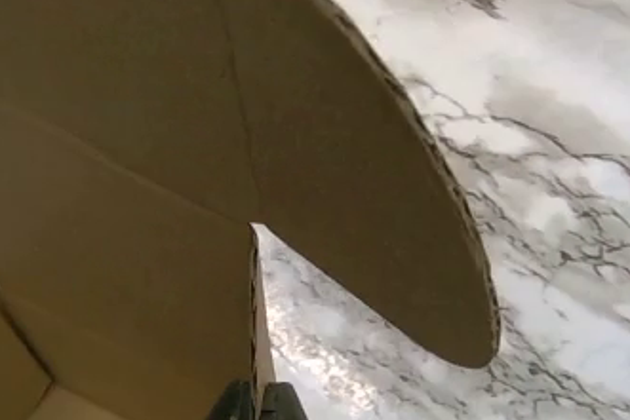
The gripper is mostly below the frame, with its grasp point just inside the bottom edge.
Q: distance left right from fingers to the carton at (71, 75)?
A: left: 3 cm
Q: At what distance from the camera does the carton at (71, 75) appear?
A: 11 cm
